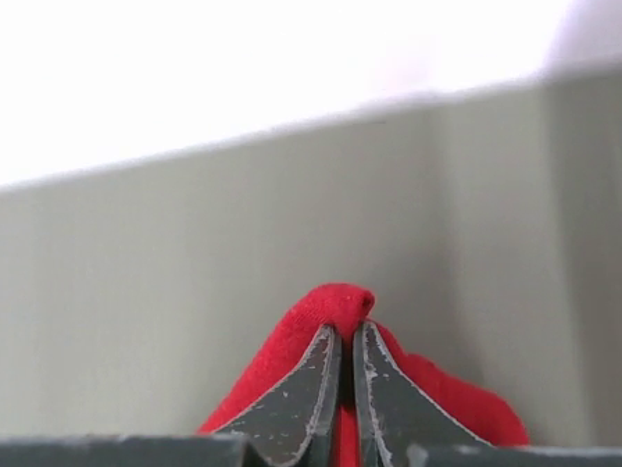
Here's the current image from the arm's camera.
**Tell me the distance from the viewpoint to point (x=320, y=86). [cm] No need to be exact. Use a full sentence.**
Along the camera's viewing axis, point (x=320, y=86) is 19 cm out.

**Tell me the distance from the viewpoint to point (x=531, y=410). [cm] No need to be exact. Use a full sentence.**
Along the camera's viewing axis, point (x=531, y=410) is 16 cm out.

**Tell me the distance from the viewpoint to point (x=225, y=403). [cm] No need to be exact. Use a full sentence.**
Along the camera's viewing axis, point (x=225, y=403) is 19 cm out.

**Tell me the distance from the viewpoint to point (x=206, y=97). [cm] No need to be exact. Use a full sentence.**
Along the camera's viewing axis, point (x=206, y=97) is 20 cm out.

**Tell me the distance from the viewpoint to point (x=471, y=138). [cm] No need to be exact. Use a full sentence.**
Along the camera's viewing axis, point (x=471, y=138) is 19 cm out.

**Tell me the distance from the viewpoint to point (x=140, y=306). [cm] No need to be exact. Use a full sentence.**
Along the camera's viewing axis, point (x=140, y=306) is 23 cm out.

